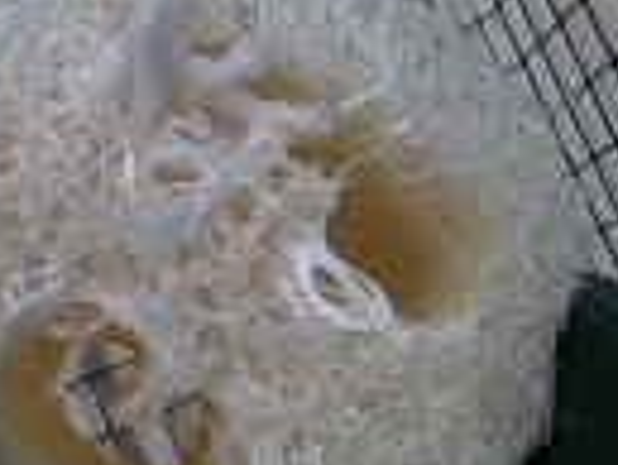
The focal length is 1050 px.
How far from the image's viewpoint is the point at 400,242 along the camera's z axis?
0.08 meters

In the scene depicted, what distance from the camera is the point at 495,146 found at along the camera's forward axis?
0.08m

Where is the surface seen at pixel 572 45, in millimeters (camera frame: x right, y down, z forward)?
(56, -41, 243)

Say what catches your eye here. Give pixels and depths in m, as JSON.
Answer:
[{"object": "pale loofah sponge", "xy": [217, 299], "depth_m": 0.072}]

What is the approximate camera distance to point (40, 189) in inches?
2.76

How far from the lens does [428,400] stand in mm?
76

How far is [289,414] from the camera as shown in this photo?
73mm

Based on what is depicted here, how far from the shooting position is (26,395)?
73mm

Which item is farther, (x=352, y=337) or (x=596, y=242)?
(x=596, y=242)

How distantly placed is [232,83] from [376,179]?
1.2cm

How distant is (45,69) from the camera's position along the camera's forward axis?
0.07 meters

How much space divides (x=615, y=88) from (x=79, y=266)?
19.4 centimetres

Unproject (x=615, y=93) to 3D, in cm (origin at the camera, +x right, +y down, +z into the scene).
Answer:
(6.5, -3.0, 24.4)

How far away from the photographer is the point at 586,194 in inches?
9.47

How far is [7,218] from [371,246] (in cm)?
2.6
